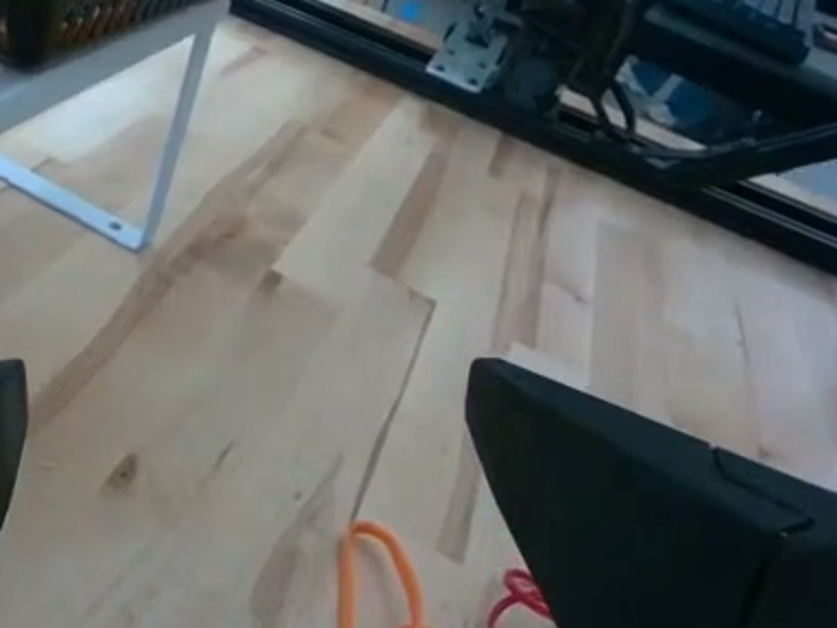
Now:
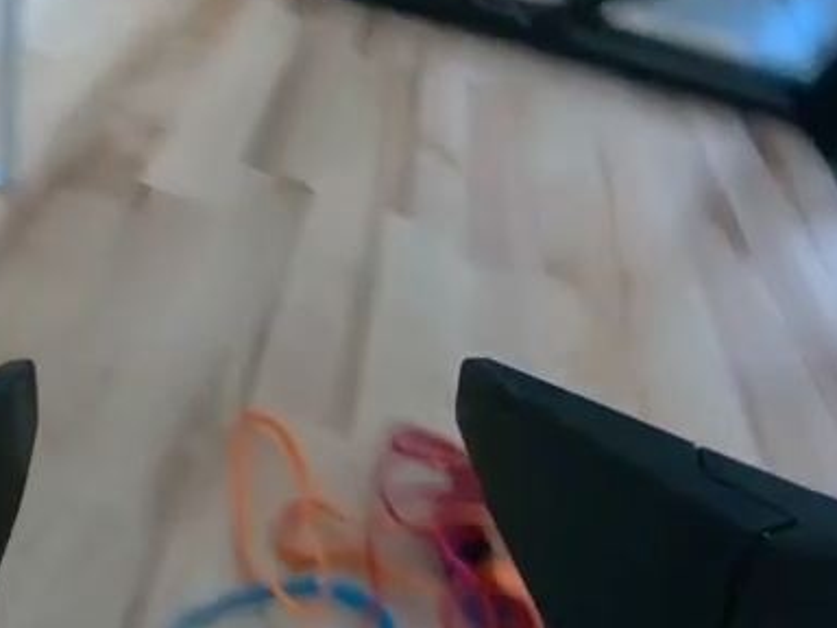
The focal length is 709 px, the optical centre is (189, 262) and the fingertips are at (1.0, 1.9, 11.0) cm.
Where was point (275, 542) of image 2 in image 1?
out of view
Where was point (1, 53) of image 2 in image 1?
[172, 131]
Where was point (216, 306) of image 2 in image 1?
[335, 405]
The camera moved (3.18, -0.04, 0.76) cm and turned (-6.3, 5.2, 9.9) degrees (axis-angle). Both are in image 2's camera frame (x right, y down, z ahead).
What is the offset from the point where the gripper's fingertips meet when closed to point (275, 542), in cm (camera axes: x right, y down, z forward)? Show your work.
In image 1: out of view, so can't triangulate
Estimated depth ≈ 24.4 cm
Right of the camera = (x - centre x) × depth / focal length = (275 - 189) × 24.4 / 709 = 3.0 cm
Down from the camera = (y - centre y) × depth / focal length = (542 - 262) × 24.4 / 709 = 9.6 cm
Offset = (right, down, depth) - fingertips = (3.0, 9.6, 24.4) - (1.0, 1.9, 11.0) = (2.0, 7.7, 13.4) cm
If I closed now, would that point be between the fingertips? no
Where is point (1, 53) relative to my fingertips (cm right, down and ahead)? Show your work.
In image 1: (172, 131)
Lens distortion: small
With the camera's turn undone = (172, 131) rotated by (6.3, -5.2, -9.9) degrees = (76, 58)
Parallax in x = 76 - 1 = 75 px
Pixels from centre = 76 - 189 = -113 px
Depth = (focal length × move right - pixels from centre × move ahead) / parallax = (709 × 3.18 - (-113) × 0.76) / 75 = (2254.62 - (-85.88)) / 75 = 2340.5 / 75 = 31.2 cm
Right of the camera = (x - centre x) × depth / focal length = (1 - 189) × 31.2 / 709 = -8.3 cm
Down from the camera = (y - centre y) × depth / focal length = (53 - 262) × 31.2 / 709 = -9.2 cm
Offset = (right, down, depth) - fingertips = (-8.3, -9.2, 31.2) - (1.0, 1.9, 11.0) = (-9.3, -11.1, 20.2) cm
If I closed now, would that point be between the fingertips? no
